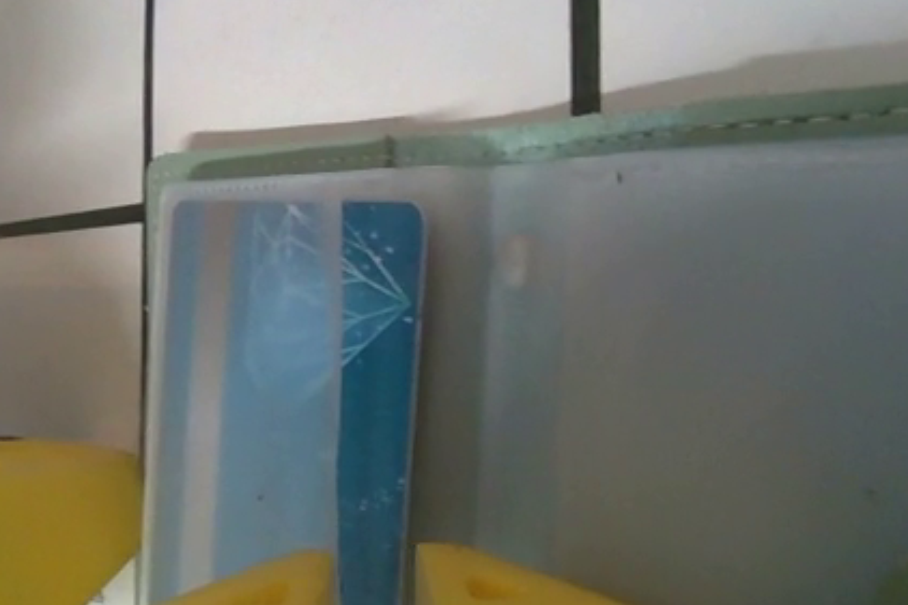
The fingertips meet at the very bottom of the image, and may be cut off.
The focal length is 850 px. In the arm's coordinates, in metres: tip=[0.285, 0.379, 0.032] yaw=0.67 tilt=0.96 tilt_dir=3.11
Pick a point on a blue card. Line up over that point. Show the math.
Blue card: at (381, 377)
Spot straight below the gripper: (490, 562)
Gap right in the image ≈ -0.006 m
Gap up in the image ≈ 0.023 m
Image right, in the arm's axes = (cos(yaw), sin(yaw)) = (cos(0.67), sin(0.67)) = (0.784, 0.621)
Image up, in the arm's axes = (-sin(yaw), cos(yaw)) = (-0.621, 0.784)
Move = gap right × image right + gap up × image up = -0.006 × (0.784, 0.621) + 0.023 × (-0.621, 0.784) = (-0.019, 0.014) m
Target = tip + move = (0.285, 0.379) + (-0.019, 0.014) = (0.266, 0.393) m
Distance to move = √((-0.019)² + 0.014²) = 0.024 m
Lined up before the move (within 0.02 m)? 0.024 ≥ 0.02, so no
